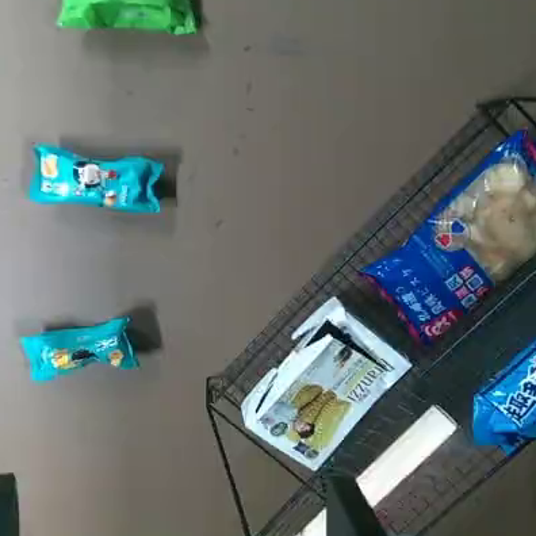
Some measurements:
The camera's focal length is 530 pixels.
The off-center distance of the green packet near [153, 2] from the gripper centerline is 38 millimeters left.
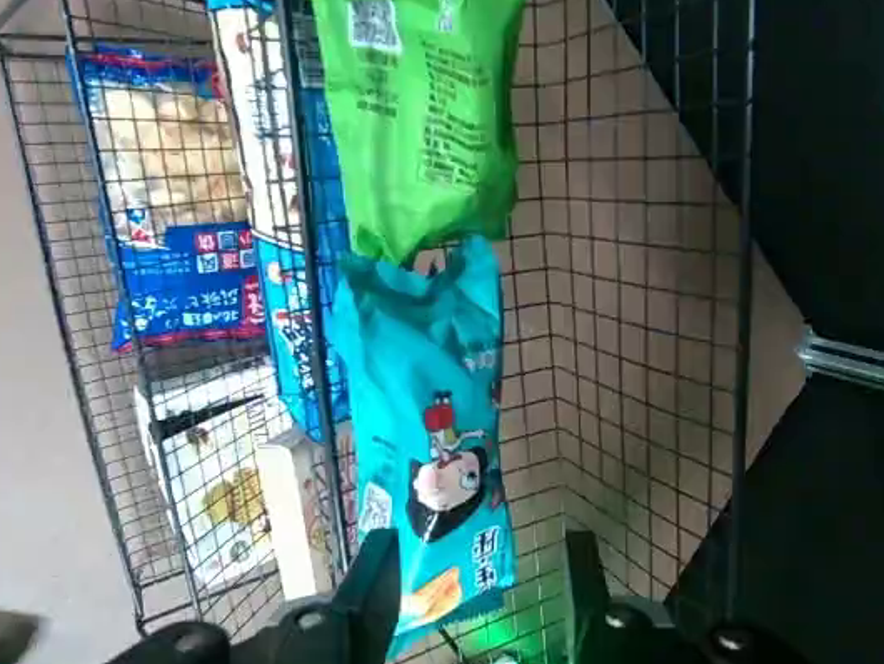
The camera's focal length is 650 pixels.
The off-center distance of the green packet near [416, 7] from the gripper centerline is 15 millimeters left.
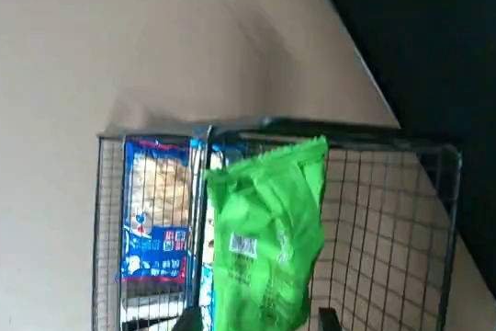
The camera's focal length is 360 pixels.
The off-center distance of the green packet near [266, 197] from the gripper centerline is 2 millimeters right.
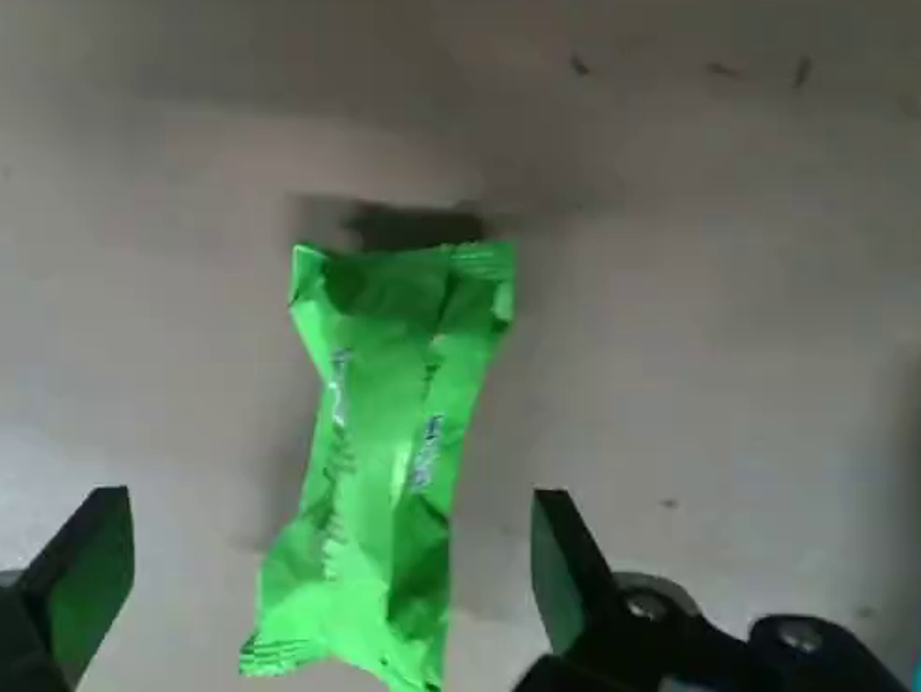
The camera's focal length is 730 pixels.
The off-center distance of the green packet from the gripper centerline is 14 millimeters right.
